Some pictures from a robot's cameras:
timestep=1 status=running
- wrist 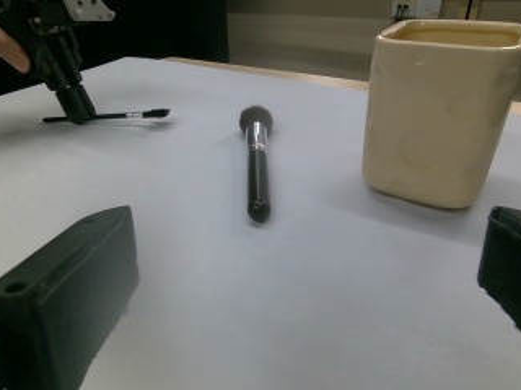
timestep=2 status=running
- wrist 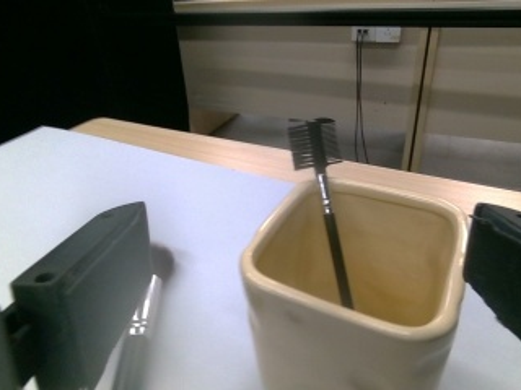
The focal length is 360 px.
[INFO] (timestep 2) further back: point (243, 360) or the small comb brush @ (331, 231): point (243, 360)
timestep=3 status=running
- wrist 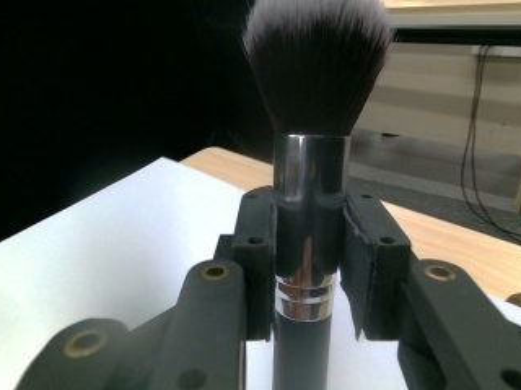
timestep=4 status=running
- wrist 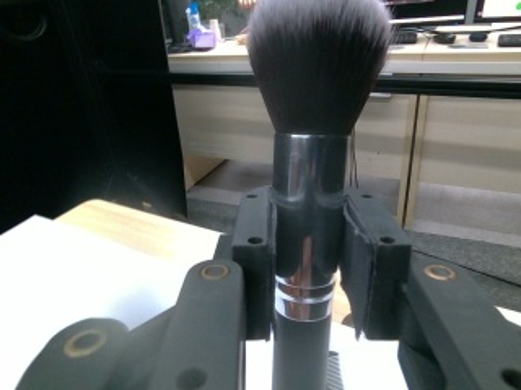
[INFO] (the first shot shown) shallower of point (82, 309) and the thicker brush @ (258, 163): point (82, 309)
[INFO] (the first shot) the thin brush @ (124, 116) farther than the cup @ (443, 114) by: 210 mm
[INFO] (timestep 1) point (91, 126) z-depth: 412 mm
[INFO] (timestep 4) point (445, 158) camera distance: 1310 mm
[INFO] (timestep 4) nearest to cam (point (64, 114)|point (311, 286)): point (311, 286)
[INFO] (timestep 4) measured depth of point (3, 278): 464 mm
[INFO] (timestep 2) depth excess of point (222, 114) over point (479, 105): 899 mm
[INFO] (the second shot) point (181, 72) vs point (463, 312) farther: point (181, 72)
